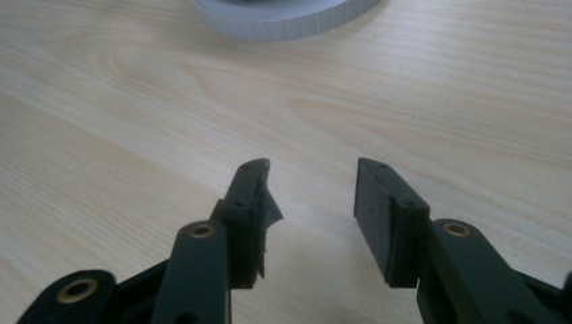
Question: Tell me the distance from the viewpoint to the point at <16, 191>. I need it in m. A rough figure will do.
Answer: 0.17 m

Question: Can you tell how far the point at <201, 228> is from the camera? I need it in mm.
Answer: 69 mm

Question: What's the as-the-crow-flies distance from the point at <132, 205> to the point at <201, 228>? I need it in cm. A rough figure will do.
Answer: 10 cm

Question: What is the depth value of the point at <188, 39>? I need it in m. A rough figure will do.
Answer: 0.21 m

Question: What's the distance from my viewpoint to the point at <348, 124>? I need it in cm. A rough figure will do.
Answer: 15 cm

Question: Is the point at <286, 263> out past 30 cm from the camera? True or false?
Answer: false

